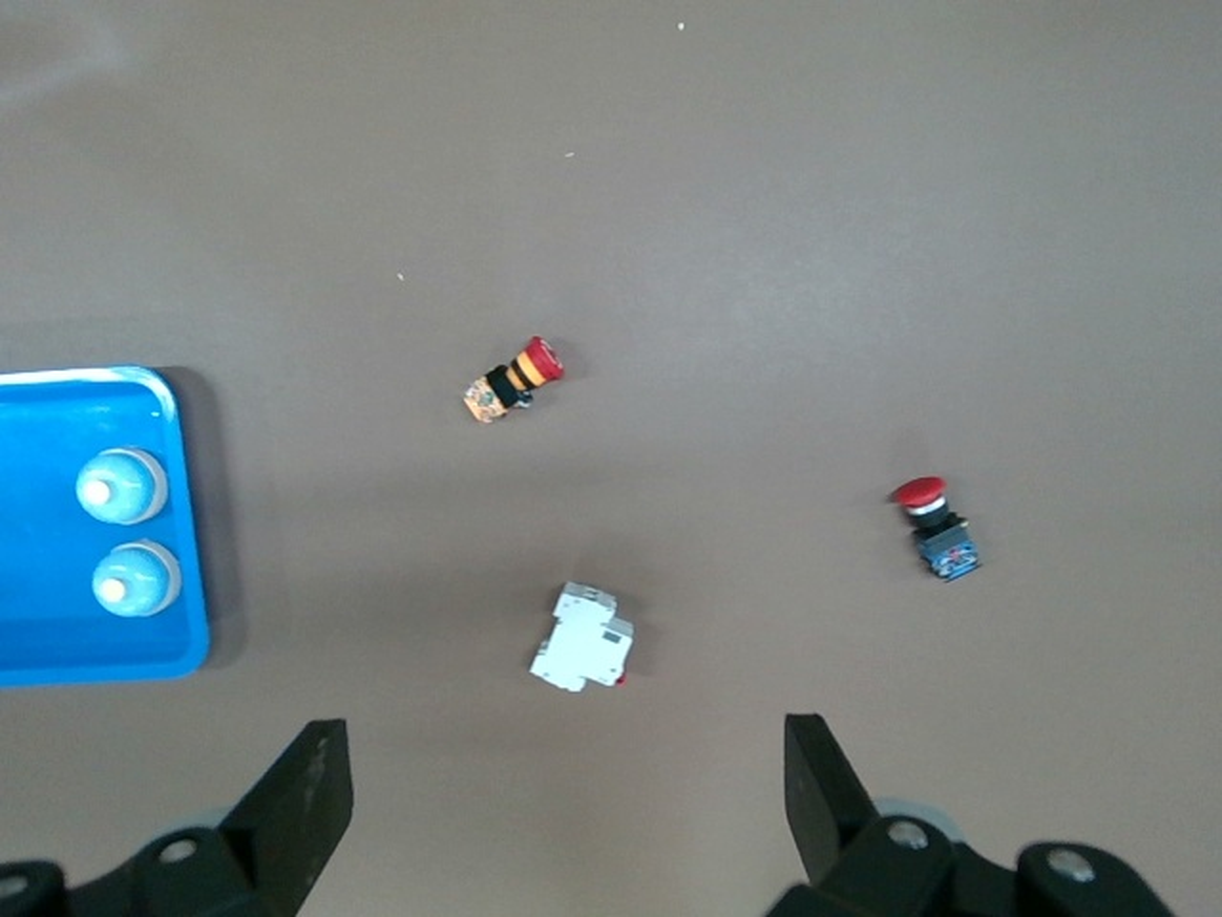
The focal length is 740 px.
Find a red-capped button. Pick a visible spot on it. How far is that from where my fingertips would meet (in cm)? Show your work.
Where the fingertips would meet: pixel (566, 730), depth ≈ 16.4 cm
Red-capped button: pixel (919, 491), depth ≈ 57.1 cm
Forward = object depth - fingertip depth = 57.1 - 16.4 = 40.7 cm
Right of the fingertips ≈ 24.6 cm
Down from the fingertips ≈ -3.6 cm
Total distance = √(forward² + right² + down²) = √(40.7² + 24.6² + (-3.6)²) = 47.7 cm
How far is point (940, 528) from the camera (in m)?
0.575
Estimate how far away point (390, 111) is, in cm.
57.9
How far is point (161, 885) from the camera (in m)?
0.096
